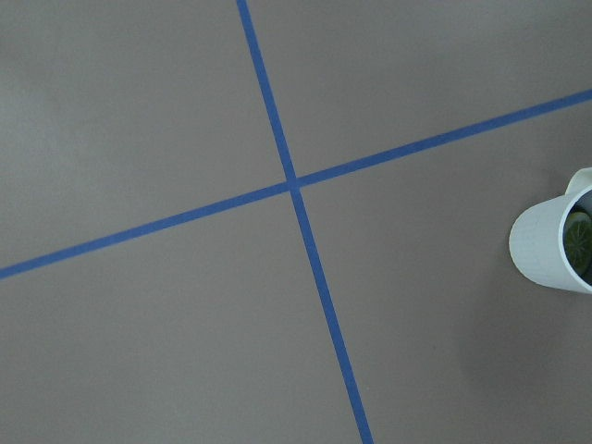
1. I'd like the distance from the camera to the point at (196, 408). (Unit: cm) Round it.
41
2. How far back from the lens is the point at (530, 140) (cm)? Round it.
41
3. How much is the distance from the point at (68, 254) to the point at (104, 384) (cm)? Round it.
13
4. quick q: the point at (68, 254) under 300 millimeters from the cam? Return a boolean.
False
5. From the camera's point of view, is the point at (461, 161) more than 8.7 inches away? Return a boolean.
True
